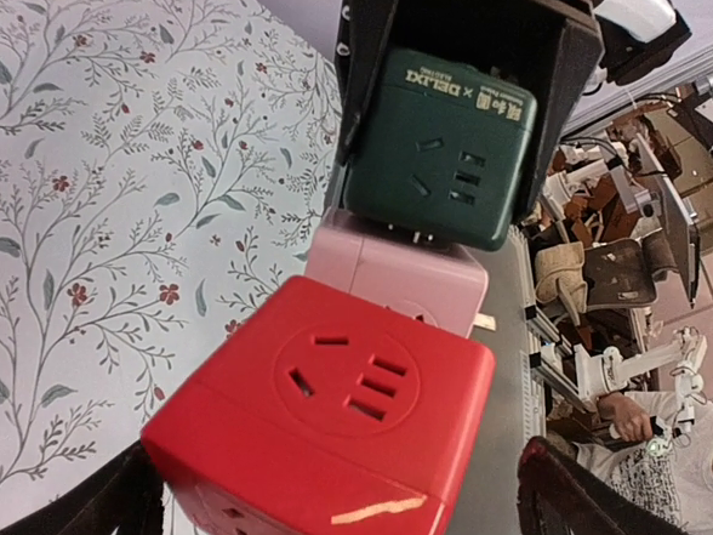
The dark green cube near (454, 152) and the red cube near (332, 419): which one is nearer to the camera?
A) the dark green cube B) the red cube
B
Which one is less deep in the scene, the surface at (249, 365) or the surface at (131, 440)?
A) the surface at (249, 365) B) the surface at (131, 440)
A
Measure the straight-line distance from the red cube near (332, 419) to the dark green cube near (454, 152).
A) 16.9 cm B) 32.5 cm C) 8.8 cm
C
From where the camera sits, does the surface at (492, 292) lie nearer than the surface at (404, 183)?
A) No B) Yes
A
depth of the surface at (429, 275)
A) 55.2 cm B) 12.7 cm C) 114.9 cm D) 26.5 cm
B
